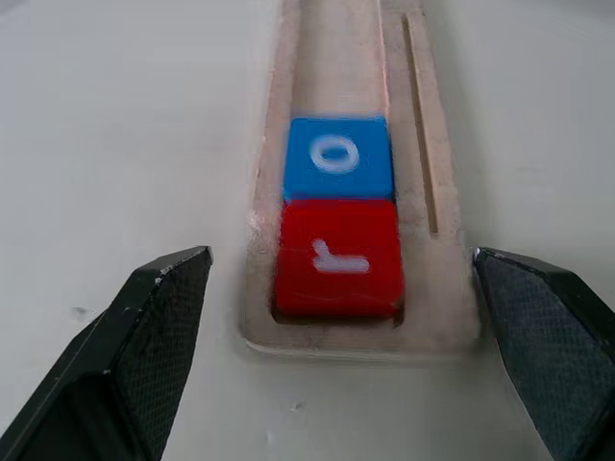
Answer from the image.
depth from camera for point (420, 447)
83 millimeters.
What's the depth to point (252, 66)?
144 millimeters.
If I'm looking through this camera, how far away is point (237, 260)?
107 millimeters.
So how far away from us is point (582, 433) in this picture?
62 millimeters.
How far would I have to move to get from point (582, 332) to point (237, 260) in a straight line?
79 millimeters.
